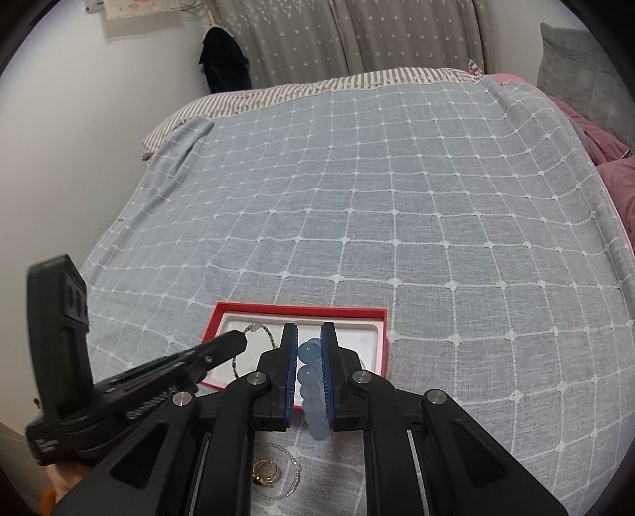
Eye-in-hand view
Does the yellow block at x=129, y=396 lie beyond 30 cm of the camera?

yellow block not visible

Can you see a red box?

yes

